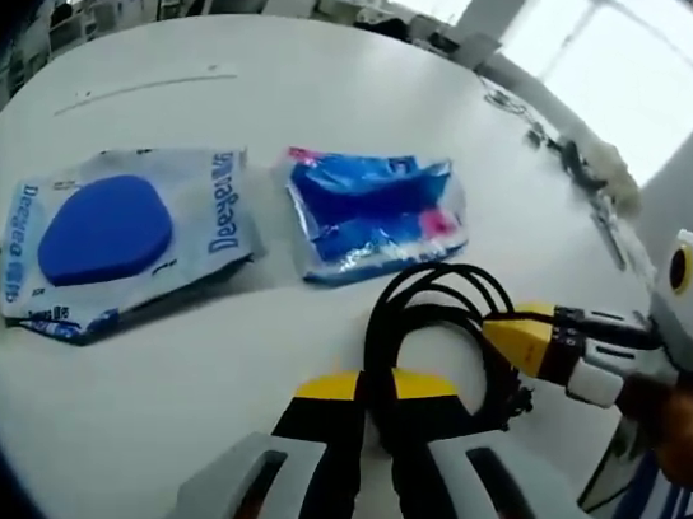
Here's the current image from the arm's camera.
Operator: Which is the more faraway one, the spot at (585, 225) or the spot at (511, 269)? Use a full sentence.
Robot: Seen from the camera, of the spot at (585, 225) and the spot at (511, 269) the further one is the spot at (585, 225).
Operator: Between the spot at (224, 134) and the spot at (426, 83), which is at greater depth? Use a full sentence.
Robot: Comparing the spot at (426, 83) and the spot at (224, 134), the more distant object is the spot at (426, 83).
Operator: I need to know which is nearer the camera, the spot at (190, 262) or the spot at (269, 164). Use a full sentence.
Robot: From the camera's viewpoint, the closer of the spot at (190, 262) and the spot at (269, 164) is the spot at (190, 262).
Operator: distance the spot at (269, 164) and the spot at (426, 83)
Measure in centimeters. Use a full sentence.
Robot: As the crow flies, the spot at (269, 164) to the spot at (426, 83) is 45.0 cm.
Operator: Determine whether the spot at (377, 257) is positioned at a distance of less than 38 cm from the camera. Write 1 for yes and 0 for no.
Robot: 1
